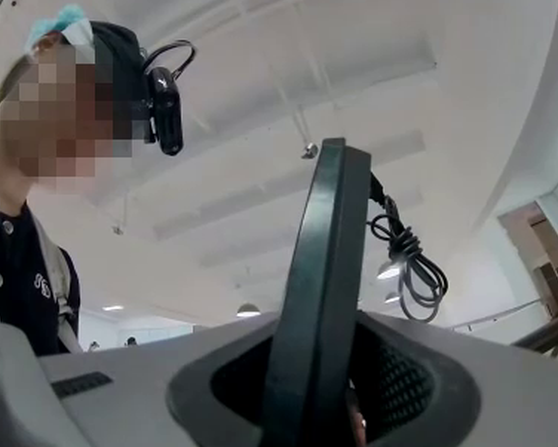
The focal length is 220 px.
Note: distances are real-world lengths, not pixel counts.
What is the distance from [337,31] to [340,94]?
0.743 metres

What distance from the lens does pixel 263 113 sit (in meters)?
2.655

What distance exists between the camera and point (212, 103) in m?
2.518

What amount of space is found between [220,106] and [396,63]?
2.178 meters

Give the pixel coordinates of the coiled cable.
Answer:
(407, 263)

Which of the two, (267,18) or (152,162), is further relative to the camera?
(152,162)

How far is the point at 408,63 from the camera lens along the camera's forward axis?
195.0cm

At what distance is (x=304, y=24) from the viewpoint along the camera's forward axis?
174.7cm

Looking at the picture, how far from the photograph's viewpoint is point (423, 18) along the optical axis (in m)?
1.480

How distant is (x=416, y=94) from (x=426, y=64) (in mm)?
402

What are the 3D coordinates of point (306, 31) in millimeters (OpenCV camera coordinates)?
(196, -1926, 1814)

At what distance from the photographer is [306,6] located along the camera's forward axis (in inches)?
62.86

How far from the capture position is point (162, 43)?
1829mm

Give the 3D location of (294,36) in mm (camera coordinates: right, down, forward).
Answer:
(80, -1883, 1853)

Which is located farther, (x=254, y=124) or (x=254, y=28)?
(x=254, y=124)

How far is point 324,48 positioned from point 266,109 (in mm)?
998

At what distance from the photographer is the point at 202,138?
2955mm

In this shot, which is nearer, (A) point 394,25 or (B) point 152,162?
(A) point 394,25
